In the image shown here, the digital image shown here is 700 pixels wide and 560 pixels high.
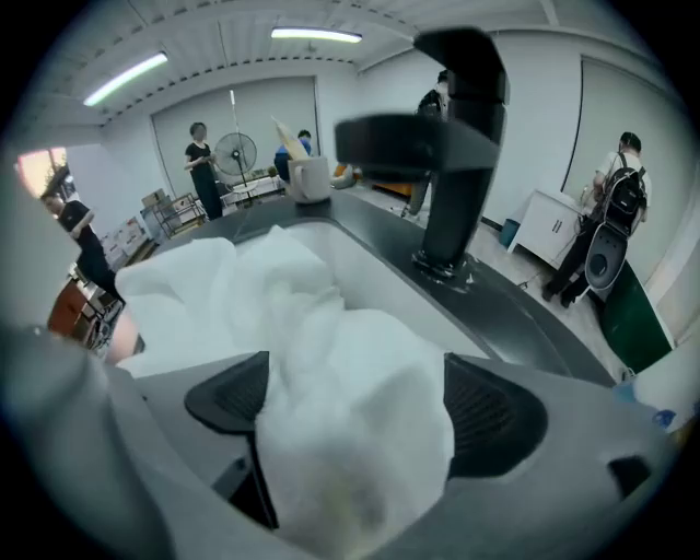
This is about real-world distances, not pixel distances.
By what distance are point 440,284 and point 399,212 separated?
2.23 m

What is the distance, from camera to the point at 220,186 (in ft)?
7.00

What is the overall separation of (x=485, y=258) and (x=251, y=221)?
6.167ft

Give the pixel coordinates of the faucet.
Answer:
(454,142)

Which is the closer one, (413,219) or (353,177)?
(413,219)

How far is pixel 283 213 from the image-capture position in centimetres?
30.6

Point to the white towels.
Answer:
(273, 295)

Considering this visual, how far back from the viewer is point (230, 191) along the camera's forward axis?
2.19 meters

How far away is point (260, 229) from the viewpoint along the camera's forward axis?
25.8 centimetres

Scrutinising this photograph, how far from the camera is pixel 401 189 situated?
2.36 m

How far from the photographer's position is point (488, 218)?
1.91 metres

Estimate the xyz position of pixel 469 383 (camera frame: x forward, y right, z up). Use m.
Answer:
(0.051, 0.048, -0.044)

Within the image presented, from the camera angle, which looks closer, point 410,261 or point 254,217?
point 410,261

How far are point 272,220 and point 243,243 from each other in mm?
75

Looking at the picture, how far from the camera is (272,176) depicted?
3211 mm

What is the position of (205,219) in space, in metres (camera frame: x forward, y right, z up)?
(2.402, -2.771, 1.033)

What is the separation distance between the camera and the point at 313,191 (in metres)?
0.31

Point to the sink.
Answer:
[383, 287]

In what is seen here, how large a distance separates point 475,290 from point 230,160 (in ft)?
12.46
